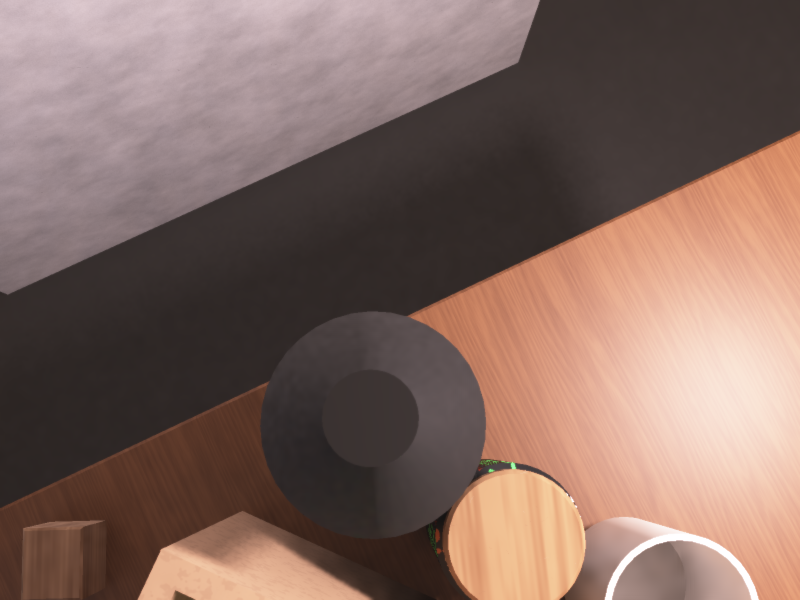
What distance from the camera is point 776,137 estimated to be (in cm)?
128.1

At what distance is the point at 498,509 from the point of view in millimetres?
454

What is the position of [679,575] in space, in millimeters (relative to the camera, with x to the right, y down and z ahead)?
(171, 169, 594)

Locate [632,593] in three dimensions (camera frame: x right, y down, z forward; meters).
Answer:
(0.142, 0.179, 0.592)

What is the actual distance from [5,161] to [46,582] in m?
0.467

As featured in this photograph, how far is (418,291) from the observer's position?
4.080 ft

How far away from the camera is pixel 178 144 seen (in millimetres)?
1026

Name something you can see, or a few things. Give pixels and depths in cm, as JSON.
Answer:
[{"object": "jar", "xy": [510, 536], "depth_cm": 45.3}]

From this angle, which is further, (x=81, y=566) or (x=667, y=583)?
(x=667, y=583)

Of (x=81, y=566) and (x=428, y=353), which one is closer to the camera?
(x=428, y=353)

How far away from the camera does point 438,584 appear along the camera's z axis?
59.5 centimetres

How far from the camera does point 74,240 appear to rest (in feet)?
3.801

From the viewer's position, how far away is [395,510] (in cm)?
35.3

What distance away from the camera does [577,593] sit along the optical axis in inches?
21.64

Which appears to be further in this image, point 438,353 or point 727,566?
point 727,566

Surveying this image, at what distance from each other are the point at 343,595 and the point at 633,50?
3.339 ft

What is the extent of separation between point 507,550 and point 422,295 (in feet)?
2.628

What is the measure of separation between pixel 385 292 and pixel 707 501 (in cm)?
68.6
